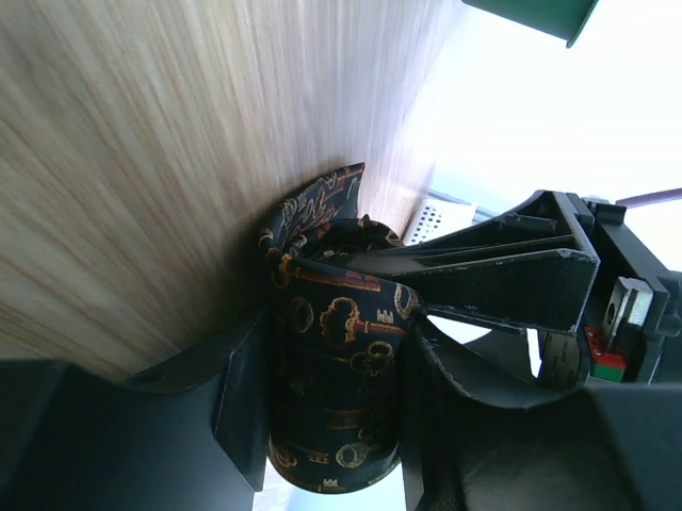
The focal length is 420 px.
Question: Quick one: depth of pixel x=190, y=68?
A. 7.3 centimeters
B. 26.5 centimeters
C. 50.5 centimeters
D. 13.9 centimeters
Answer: A

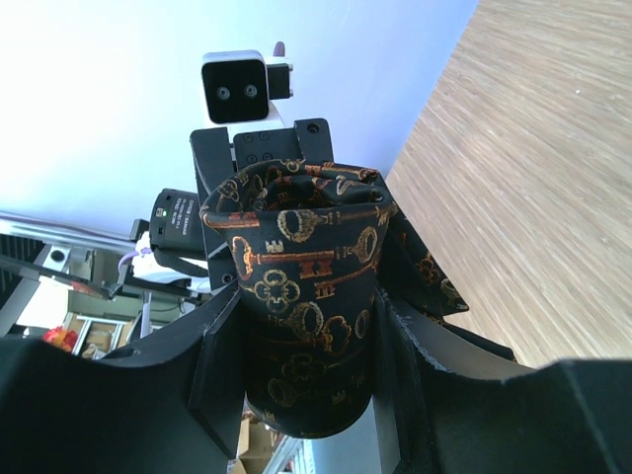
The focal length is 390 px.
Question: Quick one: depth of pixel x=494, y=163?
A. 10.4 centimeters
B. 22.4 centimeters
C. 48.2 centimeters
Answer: C

